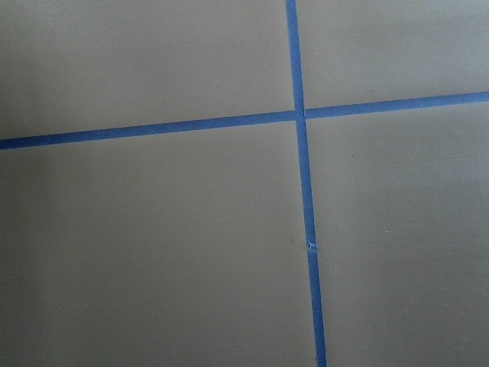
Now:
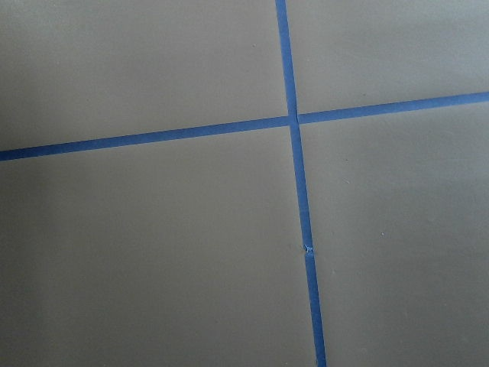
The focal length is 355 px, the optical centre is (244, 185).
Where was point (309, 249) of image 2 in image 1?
[311, 245]
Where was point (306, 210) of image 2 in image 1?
[309, 206]
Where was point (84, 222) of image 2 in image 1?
[86, 213]
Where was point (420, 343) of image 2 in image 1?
[420, 342]
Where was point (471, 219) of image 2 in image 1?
[475, 219]
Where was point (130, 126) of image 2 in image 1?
[134, 117]
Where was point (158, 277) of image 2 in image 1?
[159, 269]
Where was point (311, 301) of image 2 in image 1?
[312, 297]
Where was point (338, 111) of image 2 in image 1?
[345, 106]
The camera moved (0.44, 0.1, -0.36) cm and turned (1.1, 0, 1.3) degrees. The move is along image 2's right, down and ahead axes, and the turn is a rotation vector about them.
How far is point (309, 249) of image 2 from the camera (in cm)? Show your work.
Match in image 1: (311, 245)
Lens distortion: small
With the camera's turn undone = (311, 245) rotated by (-1.1, 0, -1.3) degrees = (313, 250)
Parallax in x = 313 - 309 = 4 px, too small to triangulate
Estimated depth ≈ 36.5 cm
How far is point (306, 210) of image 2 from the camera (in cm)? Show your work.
Match in image 1: (309, 206)
Lens distortion: small
With the camera's turn undone = (309, 206) rotated by (-1.1, 0, -1.3) degrees = (310, 211)
Parallax in x = 310 - 306 = 4 px, too small to triangulate
Estimated depth ≈ 36.3 cm
